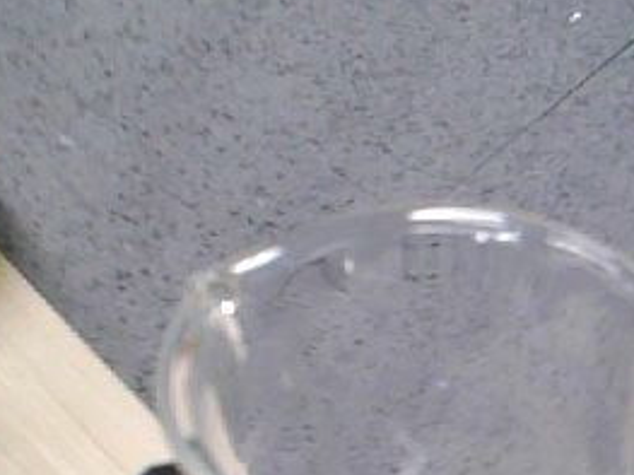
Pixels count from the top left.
depth difference (the spot at (247, 47) farther than the spot at (302, 254)) ... 322 millimetres.
which farther the spot at (218, 459) or the spot at (148, 215) ... The spot at (148, 215).
excess range of the spot at (517, 83) relative to the spot at (577, 338) ... 348 millimetres.
the spot at (538, 401) observed depth ... 132 millimetres.
spatial distance the spot at (247, 47) to the spot at (148, 215) ... 85 millimetres.
3D distance between the spot at (517, 83) and the spot at (538, 401) ... 355 millimetres.
